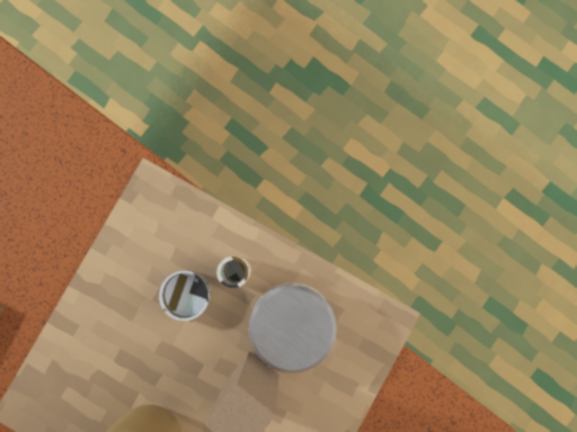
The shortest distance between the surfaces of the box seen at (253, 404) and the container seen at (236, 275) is 3 inches.
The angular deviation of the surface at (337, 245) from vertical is 90 deg.
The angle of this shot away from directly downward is 3 deg.
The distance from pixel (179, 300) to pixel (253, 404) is 6 inches.
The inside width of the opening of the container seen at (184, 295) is 2 inches.
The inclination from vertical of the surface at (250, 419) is 90 deg.
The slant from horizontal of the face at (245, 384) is 89 deg.
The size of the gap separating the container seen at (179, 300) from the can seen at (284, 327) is 2 inches.
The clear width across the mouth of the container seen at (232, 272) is 1 inch.
